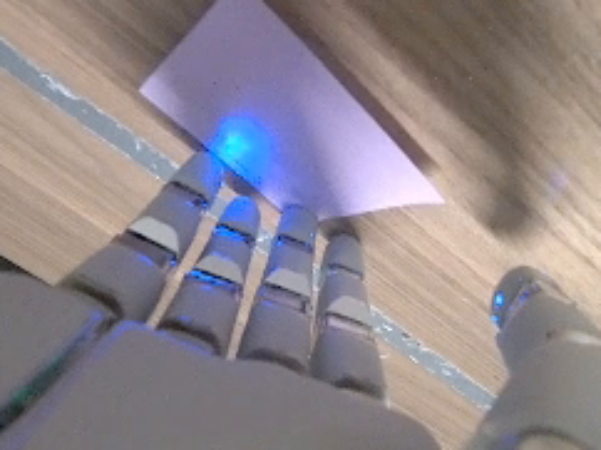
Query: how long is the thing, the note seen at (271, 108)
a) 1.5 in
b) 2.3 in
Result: b) 2.3 in
